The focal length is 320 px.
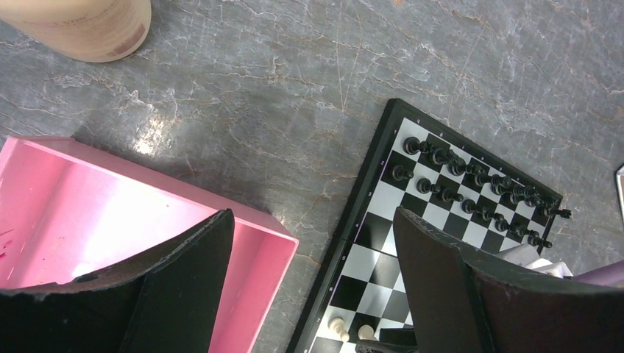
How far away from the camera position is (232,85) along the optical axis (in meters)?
0.26

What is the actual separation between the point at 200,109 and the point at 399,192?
195mm

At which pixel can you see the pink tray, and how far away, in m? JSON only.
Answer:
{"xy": [110, 220], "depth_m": 0.237}

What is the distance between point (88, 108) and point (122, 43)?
6.1cm

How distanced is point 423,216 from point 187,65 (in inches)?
10.11

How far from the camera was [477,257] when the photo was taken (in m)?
0.09

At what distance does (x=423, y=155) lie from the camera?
1.029 feet

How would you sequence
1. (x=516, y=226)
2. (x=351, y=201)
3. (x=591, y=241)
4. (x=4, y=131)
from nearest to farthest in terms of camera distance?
(x=4, y=131) → (x=351, y=201) → (x=516, y=226) → (x=591, y=241)

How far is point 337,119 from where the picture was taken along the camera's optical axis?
29.5 cm

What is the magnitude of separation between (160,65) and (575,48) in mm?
477

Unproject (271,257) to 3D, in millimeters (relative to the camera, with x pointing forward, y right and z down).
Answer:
(244, -35, 62)

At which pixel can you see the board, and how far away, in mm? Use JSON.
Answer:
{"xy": [371, 228], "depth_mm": 304}

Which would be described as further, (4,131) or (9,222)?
(4,131)

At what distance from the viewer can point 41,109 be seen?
217 mm

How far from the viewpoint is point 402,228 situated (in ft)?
0.44

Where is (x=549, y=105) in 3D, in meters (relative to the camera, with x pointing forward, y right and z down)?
(0.392, 0.290, -0.089)

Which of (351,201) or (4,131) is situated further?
(351,201)

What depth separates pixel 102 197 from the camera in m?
0.23

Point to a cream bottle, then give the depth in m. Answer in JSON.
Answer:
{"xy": [84, 26], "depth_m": 0.152}

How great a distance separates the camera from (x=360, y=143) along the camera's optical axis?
0.31 m
